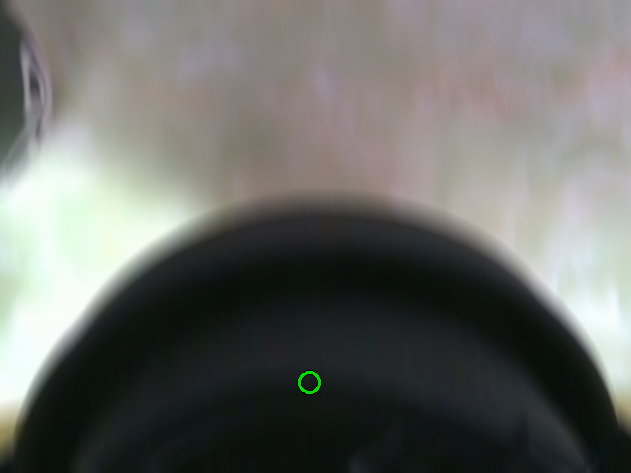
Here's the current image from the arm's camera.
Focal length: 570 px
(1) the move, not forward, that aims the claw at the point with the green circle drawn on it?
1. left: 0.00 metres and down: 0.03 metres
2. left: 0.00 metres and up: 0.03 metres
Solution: 2
